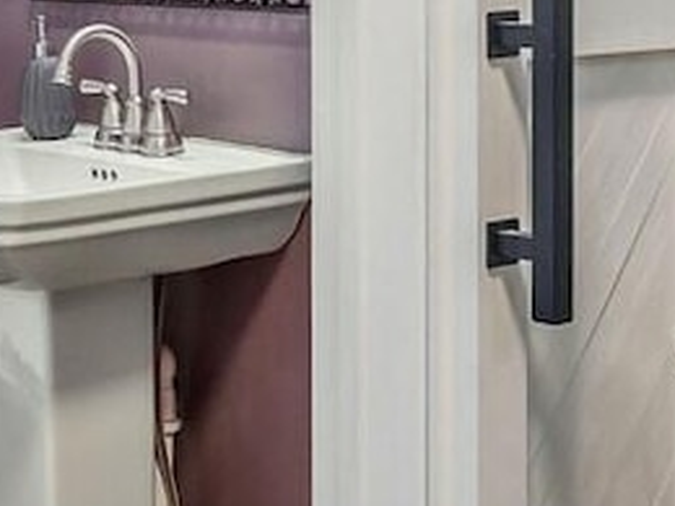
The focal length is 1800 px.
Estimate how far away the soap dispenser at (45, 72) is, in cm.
273.4
